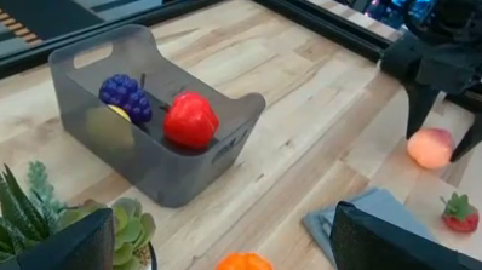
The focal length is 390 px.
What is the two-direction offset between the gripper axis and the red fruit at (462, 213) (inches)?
In the gripper frame, pointing the fingers straight at the red fruit at (462, 213) calls for a shift of 11.2 in to the right and 5.7 in down.
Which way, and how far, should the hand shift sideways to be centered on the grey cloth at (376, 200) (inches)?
Relative to the jaws, the side-to-side position of the grey cloth at (376, 200) is 7.7 in to the right.
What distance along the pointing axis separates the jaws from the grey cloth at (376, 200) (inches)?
Looking down the gripper's axis, the fingertips are behind the grey cloth at (376, 200) by 11.1 in.
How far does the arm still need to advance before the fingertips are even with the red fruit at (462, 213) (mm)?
Depth-wise, along the approach, the red fruit at (462, 213) lies in front of the fingers by 272 mm.
